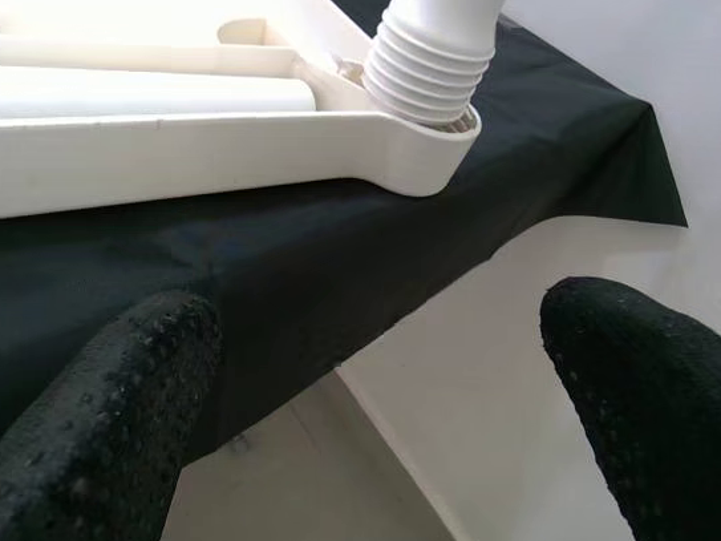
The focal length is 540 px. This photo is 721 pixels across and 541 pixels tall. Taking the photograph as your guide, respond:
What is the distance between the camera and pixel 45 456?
0.056 m

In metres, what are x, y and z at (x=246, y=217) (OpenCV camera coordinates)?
(-0.044, -0.021, 0.208)

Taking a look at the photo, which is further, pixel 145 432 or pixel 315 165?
pixel 315 165

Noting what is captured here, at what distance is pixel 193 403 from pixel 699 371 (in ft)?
0.239

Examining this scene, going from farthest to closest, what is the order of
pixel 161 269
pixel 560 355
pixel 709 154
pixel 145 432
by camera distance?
pixel 709 154 → pixel 161 269 → pixel 560 355 → pixel 145 432

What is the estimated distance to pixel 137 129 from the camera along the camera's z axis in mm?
165

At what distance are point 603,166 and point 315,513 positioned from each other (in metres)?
0.654

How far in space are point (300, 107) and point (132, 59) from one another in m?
0.071

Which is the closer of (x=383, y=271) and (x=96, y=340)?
(x=96, y=340)

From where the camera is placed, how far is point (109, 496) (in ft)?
0.199

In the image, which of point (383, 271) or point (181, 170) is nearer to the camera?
point (181, 170)

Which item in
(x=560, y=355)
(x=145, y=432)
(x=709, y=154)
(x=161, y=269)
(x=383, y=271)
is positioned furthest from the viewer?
(x=709, y=154)

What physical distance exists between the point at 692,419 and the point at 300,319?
0.178m

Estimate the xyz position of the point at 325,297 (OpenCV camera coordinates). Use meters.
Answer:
(-0.015, 0.012, 0.239)

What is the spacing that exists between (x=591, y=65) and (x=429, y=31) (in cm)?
35.5

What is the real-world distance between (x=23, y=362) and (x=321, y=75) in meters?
0.172

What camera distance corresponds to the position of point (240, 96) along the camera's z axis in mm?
220

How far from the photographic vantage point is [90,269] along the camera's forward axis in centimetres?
16.7

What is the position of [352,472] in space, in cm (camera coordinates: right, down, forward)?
(-1.2, 33.0, 88.9)

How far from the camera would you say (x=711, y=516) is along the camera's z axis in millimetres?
63

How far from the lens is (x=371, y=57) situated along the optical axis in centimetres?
23.4

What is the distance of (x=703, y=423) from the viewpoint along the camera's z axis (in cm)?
6.5

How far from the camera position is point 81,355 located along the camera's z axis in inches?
2.82
